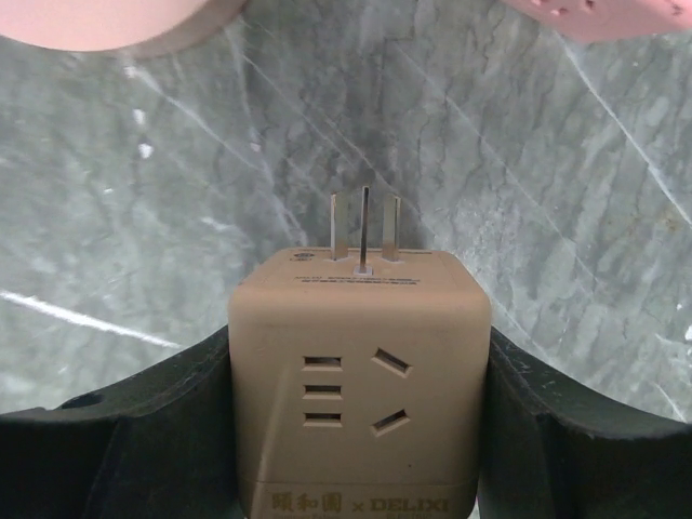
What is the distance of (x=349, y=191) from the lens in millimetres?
165

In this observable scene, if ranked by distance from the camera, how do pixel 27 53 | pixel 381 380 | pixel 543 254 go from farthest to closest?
pixel 543 254, pixel 27 53, pixel 381 380

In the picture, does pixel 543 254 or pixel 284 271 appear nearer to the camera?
pixel 284 271

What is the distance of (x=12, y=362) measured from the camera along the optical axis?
188 millimetres

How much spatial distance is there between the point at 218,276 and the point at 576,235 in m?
0.136

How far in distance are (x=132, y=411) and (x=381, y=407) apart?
0.051m

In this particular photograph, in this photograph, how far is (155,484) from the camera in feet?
0.246

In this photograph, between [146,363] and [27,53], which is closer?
[27,53]

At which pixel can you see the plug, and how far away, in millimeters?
(360,378), 101 millimeters

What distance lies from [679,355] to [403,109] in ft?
0.533

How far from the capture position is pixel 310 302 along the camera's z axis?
10.0 centimetres

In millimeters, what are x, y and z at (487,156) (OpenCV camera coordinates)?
(50, -36, 161)

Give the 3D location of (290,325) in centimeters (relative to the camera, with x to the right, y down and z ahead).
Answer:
(-1.2, 1.4, 10.0)

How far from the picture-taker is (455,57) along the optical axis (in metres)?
0.149

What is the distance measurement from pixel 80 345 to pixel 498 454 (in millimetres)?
161

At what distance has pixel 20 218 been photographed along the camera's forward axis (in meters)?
0.167

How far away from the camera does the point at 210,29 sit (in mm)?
146

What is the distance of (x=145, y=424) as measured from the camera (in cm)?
7.2
